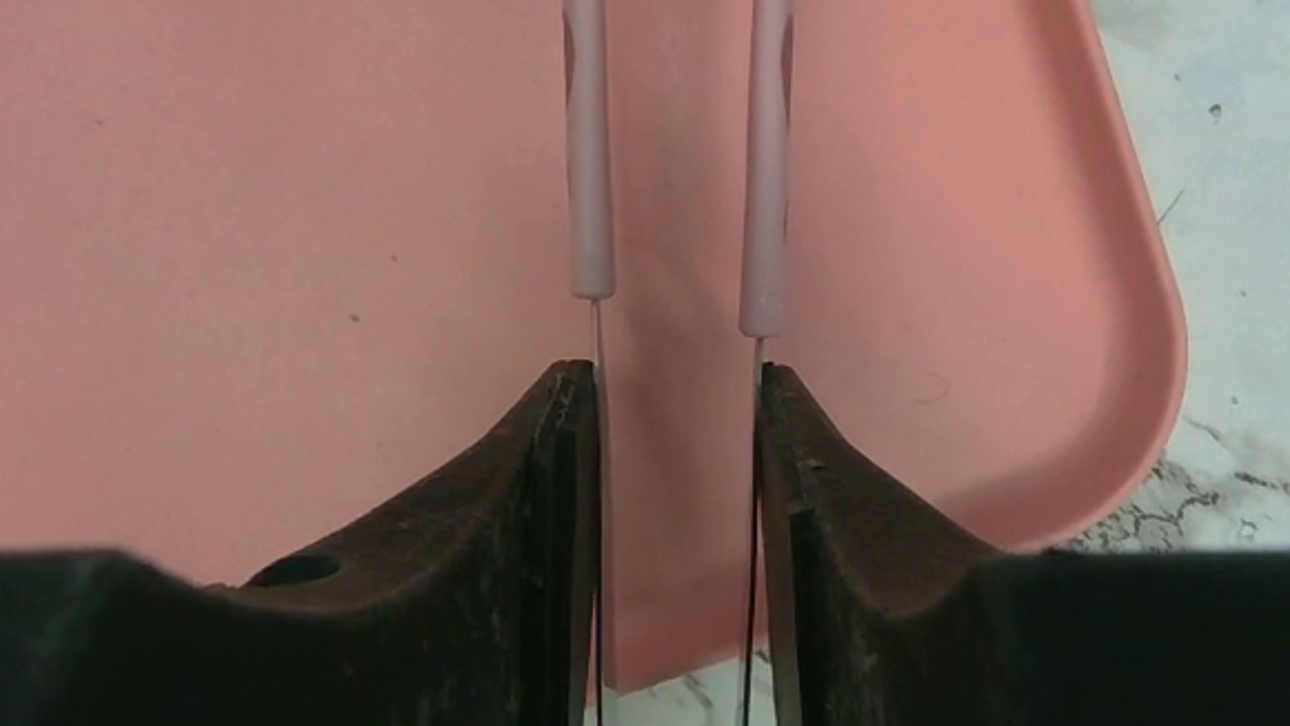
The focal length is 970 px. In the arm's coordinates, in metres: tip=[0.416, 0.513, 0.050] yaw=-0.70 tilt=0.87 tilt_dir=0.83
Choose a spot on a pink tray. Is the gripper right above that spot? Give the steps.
Pink tray: pixel (169, 43)
Spot straight below the gripper: (680, 365)
Gap right in the picture ≈ -0.089 m
Gap up in the picture ≈ 0.057 m
Picture right, in the arm's axes = (cos(yaw), sin(yaw)) = (cos(-0.70), sin(-0.70)) = (0.765, -0.644)
Picture up, in the arm's axes = (-sin(yaw), cos(yaw)) = (0.644, 0.765)
Move = gap right · picture right + gap up · picture up = -0.089 · (0.765, -0.644) + 0.057 · (0.644, 0.765) = (-0.031, 0.101) m
Target = tip + move = (0.416, 0.513) + (-0.031, 0.101) = (0.385, 0.614) m
Distance to move = √((-0.031)² + 0.101²) = 0.106 m
Lined up (within 0.02 m)? 0.106 ≥ 0.02, so no
